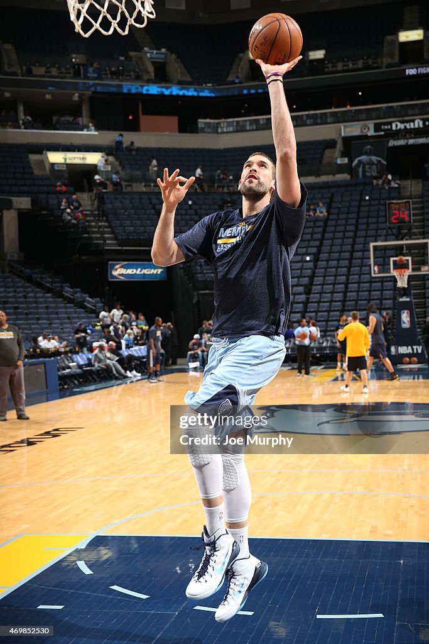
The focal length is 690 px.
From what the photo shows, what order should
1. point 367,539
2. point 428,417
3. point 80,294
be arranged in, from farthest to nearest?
point 80,294 > point 428,417 > point 367,539

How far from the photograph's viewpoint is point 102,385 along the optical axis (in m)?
18.3

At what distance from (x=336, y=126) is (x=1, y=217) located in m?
16.5

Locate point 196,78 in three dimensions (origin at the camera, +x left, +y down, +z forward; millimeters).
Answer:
(953, -13160, 37562)

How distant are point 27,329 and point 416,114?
21701mm

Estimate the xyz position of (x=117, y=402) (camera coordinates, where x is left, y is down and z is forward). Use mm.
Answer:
(2066, 1724, 14797)

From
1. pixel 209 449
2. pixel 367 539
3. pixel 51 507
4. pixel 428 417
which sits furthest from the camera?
pixel 428 417

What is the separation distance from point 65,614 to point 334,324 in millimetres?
19825

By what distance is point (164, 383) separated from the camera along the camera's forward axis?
60.7ft

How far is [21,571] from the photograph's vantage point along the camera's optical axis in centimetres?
507

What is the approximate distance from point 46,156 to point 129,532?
2841 cm

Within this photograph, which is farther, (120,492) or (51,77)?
(51,77)

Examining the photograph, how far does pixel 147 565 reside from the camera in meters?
5.18

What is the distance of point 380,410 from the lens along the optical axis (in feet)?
39.6

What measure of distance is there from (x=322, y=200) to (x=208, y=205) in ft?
16.0

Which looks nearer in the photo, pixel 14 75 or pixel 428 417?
pixel 428 417

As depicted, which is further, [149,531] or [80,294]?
[80,294]

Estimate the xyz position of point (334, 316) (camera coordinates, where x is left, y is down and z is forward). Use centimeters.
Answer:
(-411, -18, 2372)

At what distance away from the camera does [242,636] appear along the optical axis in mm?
4008

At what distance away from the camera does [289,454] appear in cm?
909

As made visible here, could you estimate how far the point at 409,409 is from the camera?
12.0 metres

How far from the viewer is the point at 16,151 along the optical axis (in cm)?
3127

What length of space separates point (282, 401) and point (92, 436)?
4.38 meters
